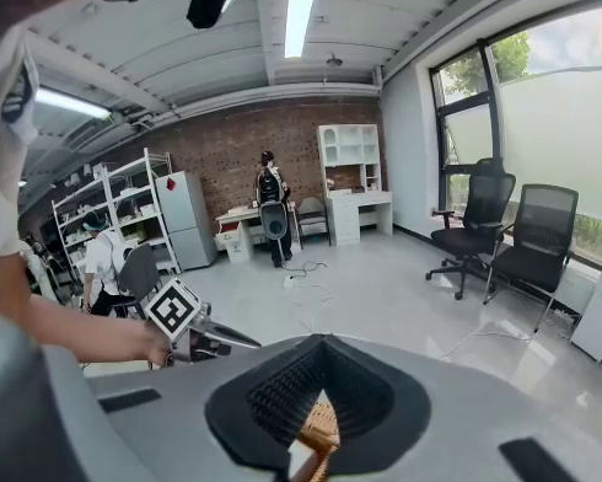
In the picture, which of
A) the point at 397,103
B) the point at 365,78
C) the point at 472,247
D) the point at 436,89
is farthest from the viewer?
the point at 365,78

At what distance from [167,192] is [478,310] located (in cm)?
398.3

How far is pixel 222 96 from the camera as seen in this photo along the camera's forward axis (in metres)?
2.357

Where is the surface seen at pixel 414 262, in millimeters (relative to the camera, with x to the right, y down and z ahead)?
(1367, 258, 1986)

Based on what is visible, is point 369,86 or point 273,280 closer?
point 273,280

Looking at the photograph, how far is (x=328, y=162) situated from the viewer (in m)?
2.934

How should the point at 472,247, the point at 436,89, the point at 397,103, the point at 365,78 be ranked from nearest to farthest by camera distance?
the point at 472,247 → the point at 436,89 → the point at 397,103 → the point at 365,78

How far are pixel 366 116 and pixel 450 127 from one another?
1.580 m

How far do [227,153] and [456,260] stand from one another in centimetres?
381.9

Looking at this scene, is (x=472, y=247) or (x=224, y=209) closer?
(x=472, y=247)

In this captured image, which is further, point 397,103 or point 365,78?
point 365,78

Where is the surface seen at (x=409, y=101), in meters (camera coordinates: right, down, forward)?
(1.579, -2.133, 2.138)

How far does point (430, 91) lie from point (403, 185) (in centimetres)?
153.7

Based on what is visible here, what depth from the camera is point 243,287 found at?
2.186 meters

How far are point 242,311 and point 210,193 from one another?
2400mm

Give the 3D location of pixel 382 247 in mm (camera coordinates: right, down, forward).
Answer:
(1203, 97, 2573)

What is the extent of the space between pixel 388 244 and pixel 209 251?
2.973 meters

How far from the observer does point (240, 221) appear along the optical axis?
2898mm

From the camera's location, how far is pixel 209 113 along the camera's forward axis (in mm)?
2797

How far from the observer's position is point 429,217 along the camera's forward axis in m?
2.372

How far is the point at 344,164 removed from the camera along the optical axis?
296.5 centimetres

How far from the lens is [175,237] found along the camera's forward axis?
9.054 ft

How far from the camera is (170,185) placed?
8.228 ft
